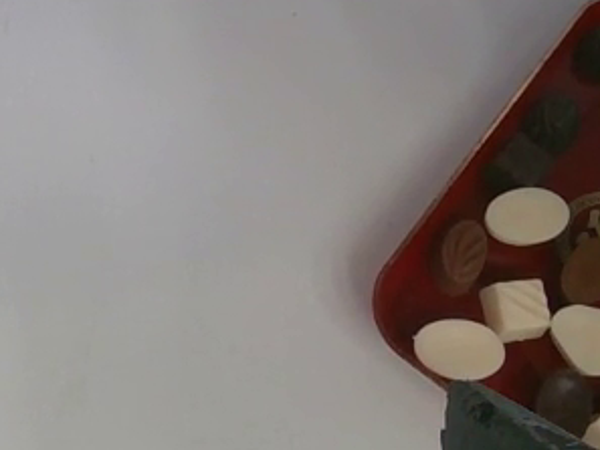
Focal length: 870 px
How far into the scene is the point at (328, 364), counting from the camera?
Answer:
39.9 centimetres
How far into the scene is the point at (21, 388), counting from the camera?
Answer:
36.7 centimetres
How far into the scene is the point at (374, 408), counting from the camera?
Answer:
39.5 centimetres
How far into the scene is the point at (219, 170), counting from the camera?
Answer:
42.2 centimetres
